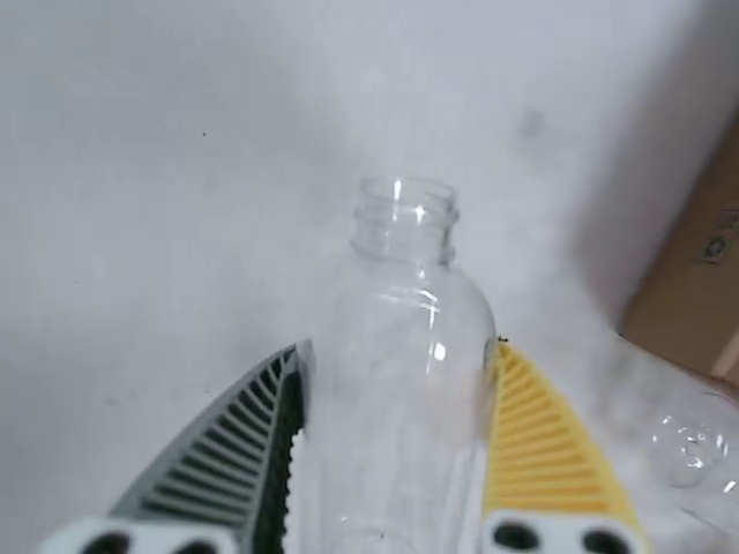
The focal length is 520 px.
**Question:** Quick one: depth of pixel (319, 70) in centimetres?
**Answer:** 17.1 cm

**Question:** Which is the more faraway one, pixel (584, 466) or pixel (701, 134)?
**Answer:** pixel (701, 134)

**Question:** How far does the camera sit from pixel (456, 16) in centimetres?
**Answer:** 17.0 cm

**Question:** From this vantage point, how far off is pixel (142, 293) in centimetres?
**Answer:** 17.9 cm

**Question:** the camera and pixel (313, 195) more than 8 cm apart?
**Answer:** yes

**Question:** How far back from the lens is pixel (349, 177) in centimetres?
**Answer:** 17.6 cm

